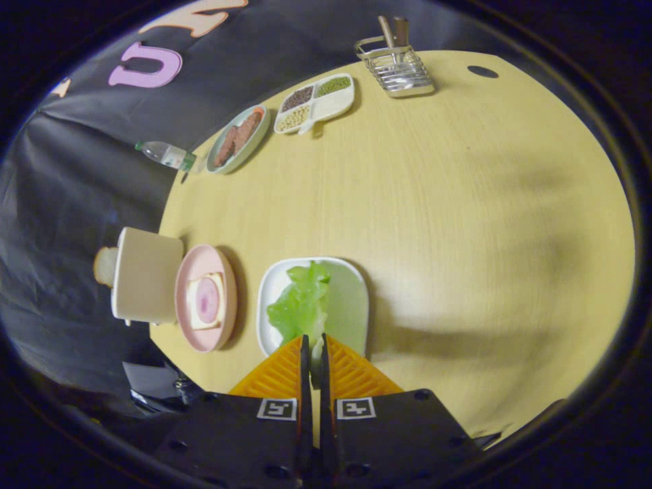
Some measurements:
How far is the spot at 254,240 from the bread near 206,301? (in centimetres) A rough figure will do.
15
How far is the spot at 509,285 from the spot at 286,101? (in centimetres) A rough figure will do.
50
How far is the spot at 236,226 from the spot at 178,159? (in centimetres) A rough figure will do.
36
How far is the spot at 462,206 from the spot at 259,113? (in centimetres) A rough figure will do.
47
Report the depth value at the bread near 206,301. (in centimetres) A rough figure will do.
32
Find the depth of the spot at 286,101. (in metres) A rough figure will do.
0.37
